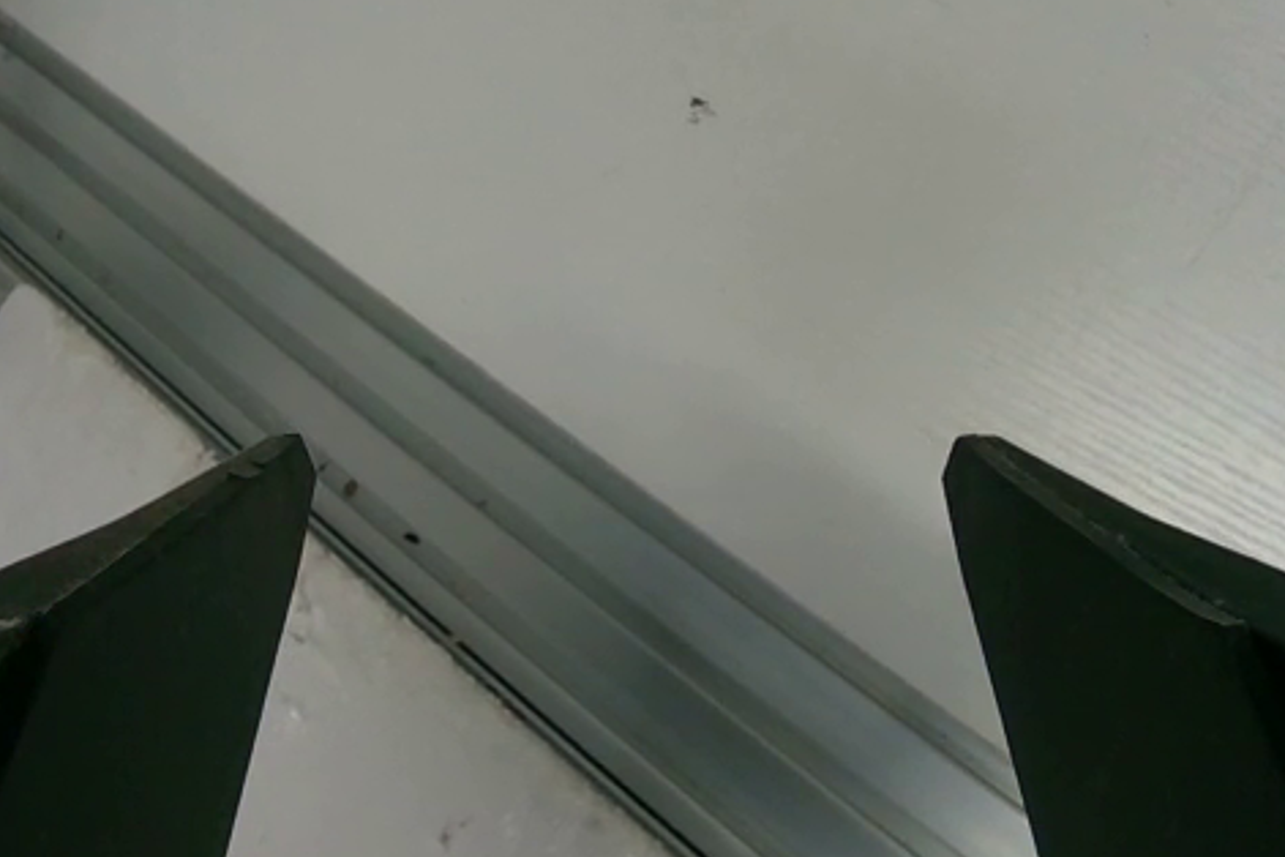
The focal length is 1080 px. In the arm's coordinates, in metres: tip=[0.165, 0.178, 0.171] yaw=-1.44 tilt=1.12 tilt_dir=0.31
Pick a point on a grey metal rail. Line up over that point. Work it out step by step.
Grey metal rail: pixel (822, 790)
Where the gripper would land: (848, 512)
Gap right in the image ≈ -0.012 m
Gap up in the image ≈ -0.077 m
Image right, in the arm's axes = (cos(yaw), sin(yaw)) = (cos(-1.44), sin(-1.44)) = (0.130, -0.991)
Image up, in the arm's axes = (-sin(yaw), cos(yaw)) = (0.991, 0.130)
Move = gap right × image right + gap up × image up = -0.012 × (0.130, -0.991) + (-0.077) × (0.991, 0.130) = (-0.078, 0.002) m
New position = tip + move = (0.165, 0.178) + (-0.078, 0.002) = (0.087, 0.180) m
Length of the move = √((-0.078)² + 0.002²) = 0.078 m
Lined up to begin with (within 0.02 m)? 0.078 ≥ 0.02, so no
